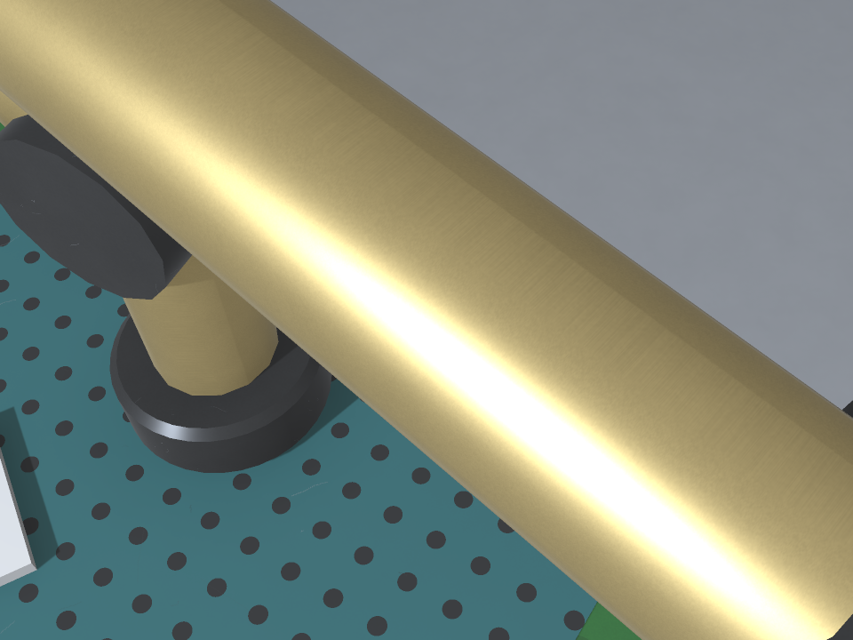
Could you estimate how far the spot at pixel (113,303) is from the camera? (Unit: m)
0.520 m
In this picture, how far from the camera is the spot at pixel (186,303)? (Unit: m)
0.393 m
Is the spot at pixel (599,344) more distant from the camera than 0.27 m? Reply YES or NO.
NO
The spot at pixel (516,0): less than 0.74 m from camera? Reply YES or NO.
NO
